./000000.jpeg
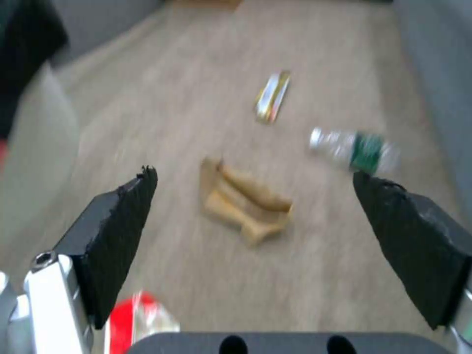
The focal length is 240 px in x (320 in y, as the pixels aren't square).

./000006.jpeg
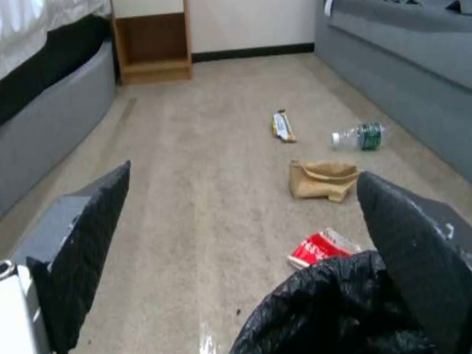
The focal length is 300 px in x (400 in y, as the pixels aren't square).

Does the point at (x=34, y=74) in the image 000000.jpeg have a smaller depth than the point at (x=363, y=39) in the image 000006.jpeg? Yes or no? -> Yes.
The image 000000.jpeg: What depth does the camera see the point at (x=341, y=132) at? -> 62.1 cm.
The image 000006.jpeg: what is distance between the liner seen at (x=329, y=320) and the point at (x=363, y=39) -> 129.8 cm.
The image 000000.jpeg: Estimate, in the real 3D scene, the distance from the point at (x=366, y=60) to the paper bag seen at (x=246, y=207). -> 73.2 cm.
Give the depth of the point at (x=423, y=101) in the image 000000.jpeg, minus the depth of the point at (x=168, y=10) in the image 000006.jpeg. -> -83.9 cm.
